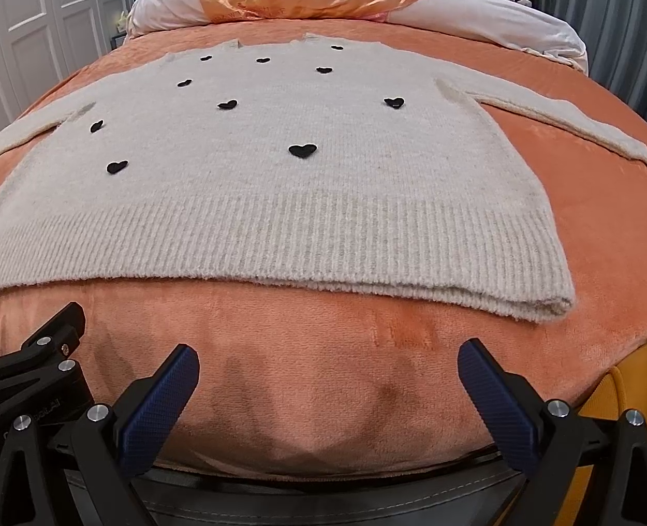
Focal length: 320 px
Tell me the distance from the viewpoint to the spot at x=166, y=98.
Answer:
31.1 cm
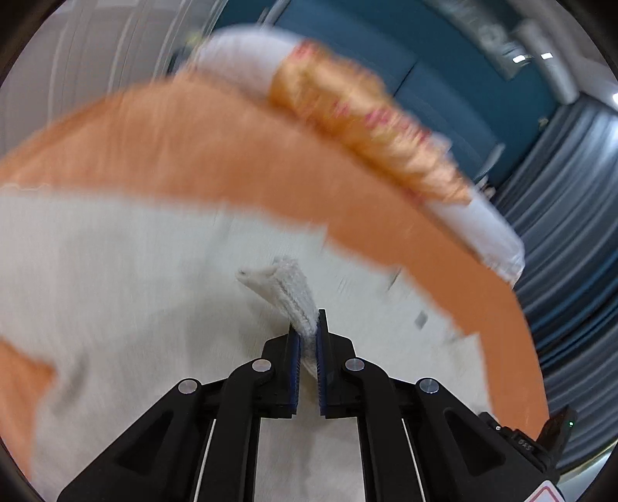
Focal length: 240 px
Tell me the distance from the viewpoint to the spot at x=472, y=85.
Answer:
105.9 cm
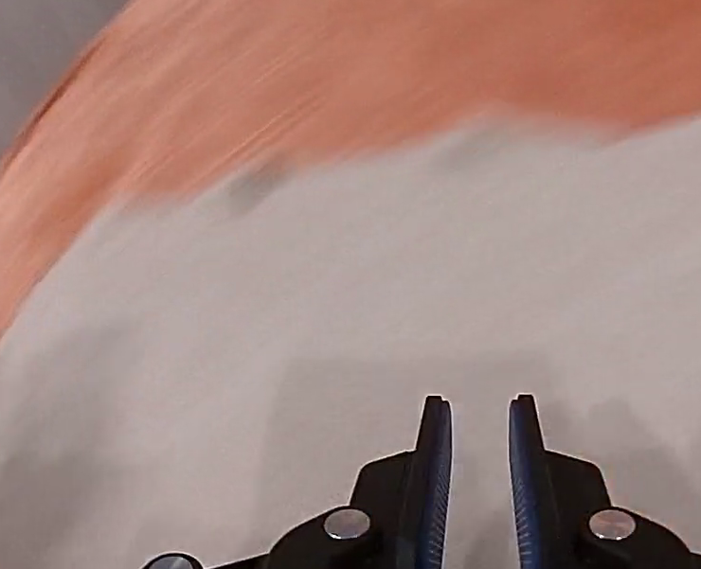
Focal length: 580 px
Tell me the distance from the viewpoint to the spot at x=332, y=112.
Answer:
37.4 cm
